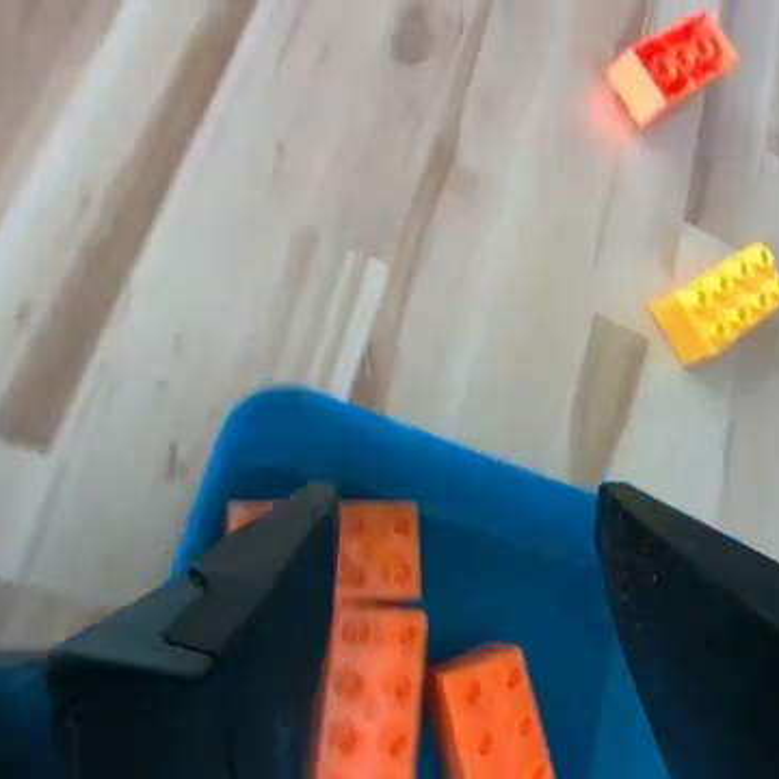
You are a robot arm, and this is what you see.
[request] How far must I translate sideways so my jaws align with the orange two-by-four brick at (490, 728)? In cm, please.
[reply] 1.4 centimeters to the right
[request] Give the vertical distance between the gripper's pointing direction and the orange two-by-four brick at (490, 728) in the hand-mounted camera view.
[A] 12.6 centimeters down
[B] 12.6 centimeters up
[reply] [A] 12.6 centimeters down
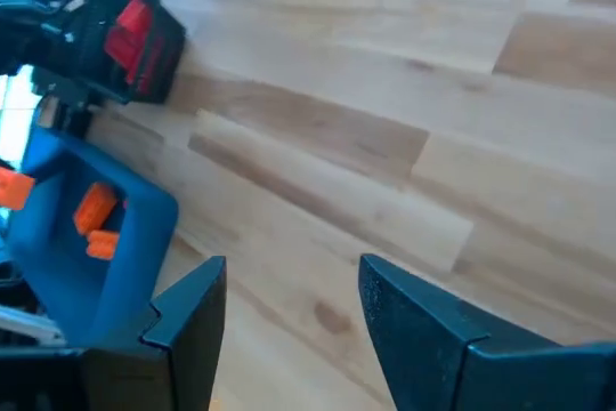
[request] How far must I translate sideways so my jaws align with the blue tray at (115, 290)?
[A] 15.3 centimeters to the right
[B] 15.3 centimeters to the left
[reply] [B] 15.3 centimeters to the left
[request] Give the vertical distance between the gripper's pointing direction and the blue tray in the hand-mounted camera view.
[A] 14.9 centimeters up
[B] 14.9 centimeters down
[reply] [B] 14.9 centimeters down
